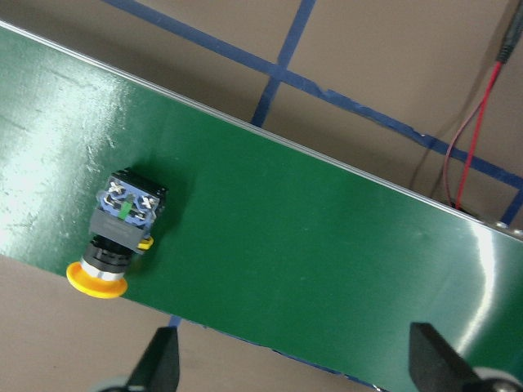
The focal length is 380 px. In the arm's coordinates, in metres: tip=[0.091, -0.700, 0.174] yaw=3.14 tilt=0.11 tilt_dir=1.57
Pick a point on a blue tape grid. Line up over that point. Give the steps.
Blue tape grid: pixel (279, 73)
Going straight down, the gripper lands at: (280, 243)
Offset right in the image ≈ 0.003 m
Offset up in the image ≈ 0.121 m
Image right, in the arm's axes = (cos(yaw), sin(yaw)) = (cos(3.14), sin(3.14)) = (-1.000, 0.002)
Image up, in the arm's axes = (-sin(yaw), cos(yaw)) = (-0.002, -1.000)
Move = offset right × image right + offset up × image up = 0.003 × (-1.000, 0.002) + 0.121 × (-0.002, -1.000) = (-0.003, -0.121) m
Target = tip + move = (0.091, -0.700) + (-0.003, -0.121) = (0.088, -0.821) m
Distance to move = √((-0.003)² + (-0.121)²) = 0.121 m
Already lined up (within 0.02 m)? 0.121 ≥ 0.02, so no
